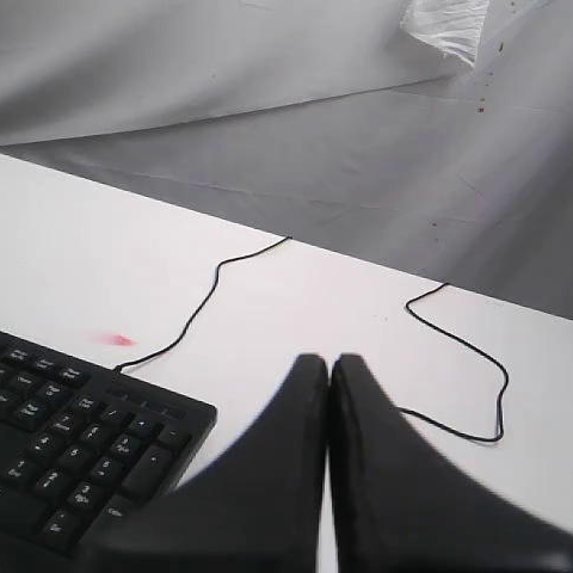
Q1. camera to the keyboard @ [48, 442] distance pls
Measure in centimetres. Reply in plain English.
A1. From the lens, the keyboard @ [48, 442] is about 33.1 centimetres away.

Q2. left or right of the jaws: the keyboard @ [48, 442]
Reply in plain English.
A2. With the gripper as reference, the keyboard @ [48, 442] sits to the left.

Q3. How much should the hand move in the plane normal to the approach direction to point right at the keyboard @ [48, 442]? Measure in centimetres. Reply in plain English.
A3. The sideways and vertical offset from the gripper's axis to the keyboard @ [48, 442] is 15.2 centimetres to the left and 13.6 centimetres down.

